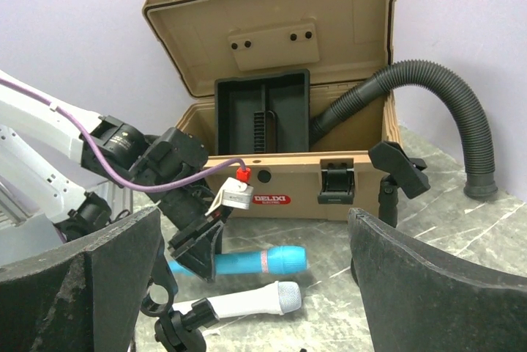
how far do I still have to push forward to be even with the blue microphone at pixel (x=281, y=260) 5.3 in
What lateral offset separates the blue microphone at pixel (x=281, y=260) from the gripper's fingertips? right 1.2 in
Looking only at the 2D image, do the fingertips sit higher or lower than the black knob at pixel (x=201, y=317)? higher
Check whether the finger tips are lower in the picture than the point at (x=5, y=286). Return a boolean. false
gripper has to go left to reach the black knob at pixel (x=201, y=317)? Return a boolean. true
